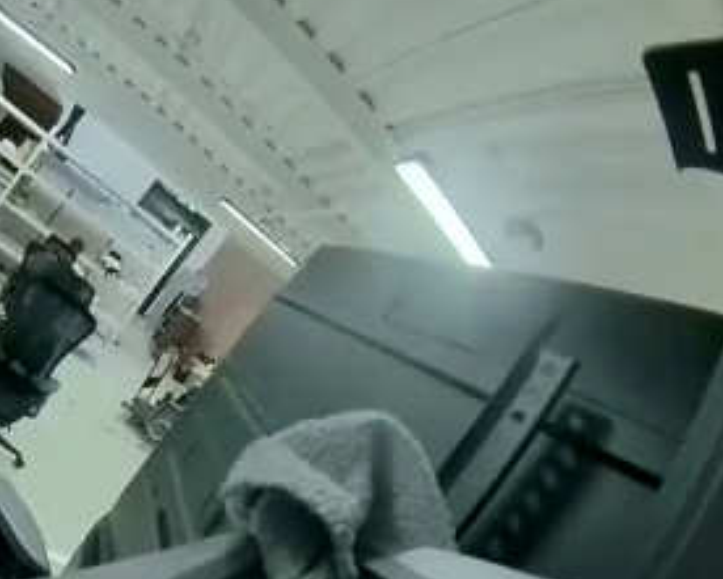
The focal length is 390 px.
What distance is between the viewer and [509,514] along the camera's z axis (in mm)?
194

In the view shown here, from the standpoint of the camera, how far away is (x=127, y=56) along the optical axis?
10.776ft

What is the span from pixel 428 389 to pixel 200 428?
0.353 m

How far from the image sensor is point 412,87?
6.227 feet

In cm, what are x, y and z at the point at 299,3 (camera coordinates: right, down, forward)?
(-27.0, -143.5, 176.7)

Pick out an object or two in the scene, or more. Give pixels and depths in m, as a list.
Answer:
- cloth (323, 546): 0.080 m

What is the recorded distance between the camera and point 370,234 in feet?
12.369

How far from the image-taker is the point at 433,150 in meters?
2.228

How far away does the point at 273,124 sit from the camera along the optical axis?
10.044ft

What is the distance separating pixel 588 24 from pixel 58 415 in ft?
12.701

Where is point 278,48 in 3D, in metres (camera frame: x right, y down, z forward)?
(-0.397, -1.259, 1.886)

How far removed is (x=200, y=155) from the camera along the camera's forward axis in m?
4.447

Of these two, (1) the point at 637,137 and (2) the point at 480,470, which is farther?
(1) the point at 637,137

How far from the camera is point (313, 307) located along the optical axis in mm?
506

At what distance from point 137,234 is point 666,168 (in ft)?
16.075

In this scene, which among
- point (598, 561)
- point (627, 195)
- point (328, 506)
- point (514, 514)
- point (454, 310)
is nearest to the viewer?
point (328, 506)

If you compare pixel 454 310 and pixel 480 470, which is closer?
pixel 480 470

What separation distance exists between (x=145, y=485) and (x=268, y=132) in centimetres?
321.6
